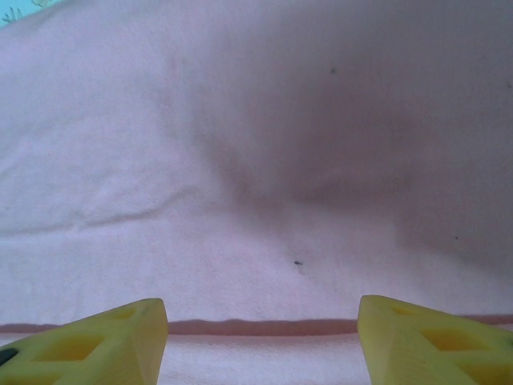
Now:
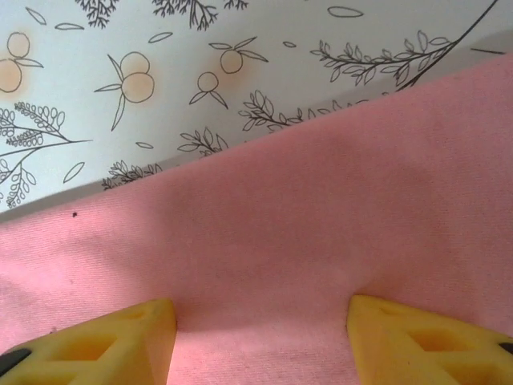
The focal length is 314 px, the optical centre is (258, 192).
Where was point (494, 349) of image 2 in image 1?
on the gripper
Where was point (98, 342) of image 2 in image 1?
on the gripper
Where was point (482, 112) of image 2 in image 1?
out of view
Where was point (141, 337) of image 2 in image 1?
on the gripper
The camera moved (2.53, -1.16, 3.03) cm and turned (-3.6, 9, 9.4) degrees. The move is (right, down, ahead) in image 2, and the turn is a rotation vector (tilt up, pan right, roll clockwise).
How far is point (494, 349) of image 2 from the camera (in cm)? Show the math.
In image 1: it moves with the camera, so can't triangulate
Depth by eye ≈ 6.1 cm
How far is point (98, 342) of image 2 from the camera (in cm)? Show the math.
In image 1: it moves with the camera, so can't triangulate
Depth by eye ≈ 7.1 cm
